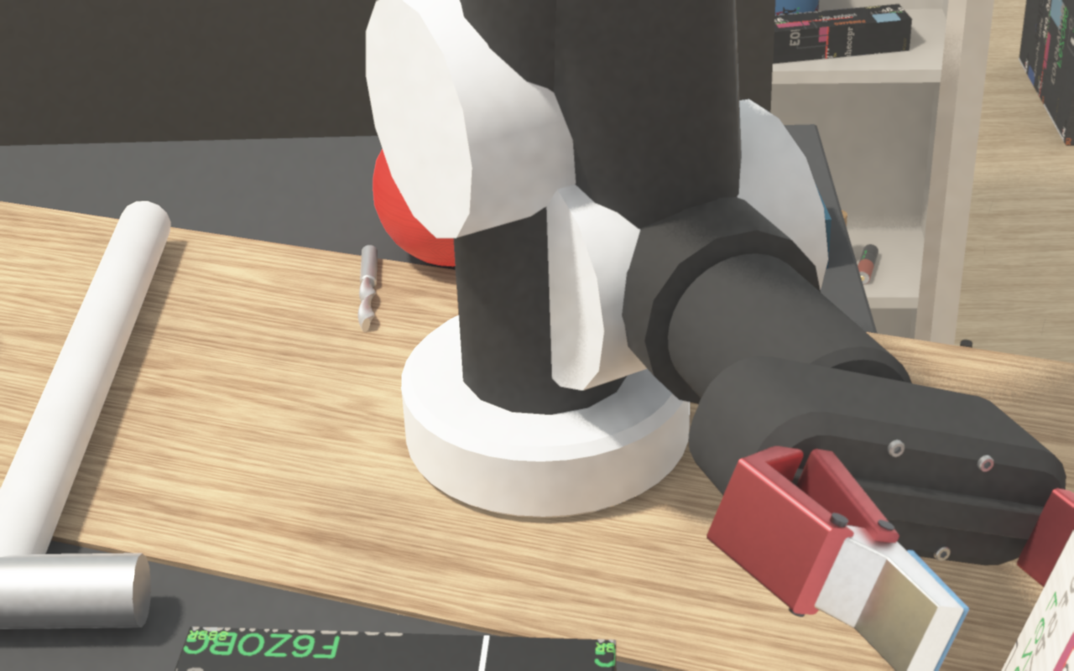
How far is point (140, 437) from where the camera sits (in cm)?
74.8

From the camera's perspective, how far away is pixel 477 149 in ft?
1.97

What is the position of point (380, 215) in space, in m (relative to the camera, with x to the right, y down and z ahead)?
(-0.075, -0.057, 0.840)

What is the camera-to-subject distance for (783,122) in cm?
208.8

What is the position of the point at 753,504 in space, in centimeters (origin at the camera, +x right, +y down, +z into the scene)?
(5.7, 4.4, 46.3)

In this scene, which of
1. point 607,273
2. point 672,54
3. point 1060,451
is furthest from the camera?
point 1060,451

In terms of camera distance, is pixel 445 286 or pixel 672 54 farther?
pixel 445 286

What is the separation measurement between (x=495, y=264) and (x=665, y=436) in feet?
0.33

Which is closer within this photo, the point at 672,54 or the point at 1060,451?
the point at 672,54

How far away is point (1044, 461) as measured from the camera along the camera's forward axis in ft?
1.76

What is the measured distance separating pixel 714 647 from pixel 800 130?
1.384 ft

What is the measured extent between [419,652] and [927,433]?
16.3 centimetres

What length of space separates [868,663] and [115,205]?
0.49 meters

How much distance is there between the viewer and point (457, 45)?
59.8 centimetres

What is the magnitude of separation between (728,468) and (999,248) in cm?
228.2

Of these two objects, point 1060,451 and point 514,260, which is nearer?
point 514,260

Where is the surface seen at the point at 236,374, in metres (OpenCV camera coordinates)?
(-0.134, 0.017, 0.786)

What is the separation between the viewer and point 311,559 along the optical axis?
0.68 m

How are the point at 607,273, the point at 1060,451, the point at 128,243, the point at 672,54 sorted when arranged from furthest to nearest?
the point at 128,243
the point at 1060,451
the point at 607,273
the point at 672,54

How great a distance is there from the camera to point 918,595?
43.4 centimetres

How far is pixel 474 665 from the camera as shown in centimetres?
51.7

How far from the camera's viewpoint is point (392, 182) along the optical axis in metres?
0.82

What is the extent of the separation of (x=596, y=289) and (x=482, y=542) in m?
0.12
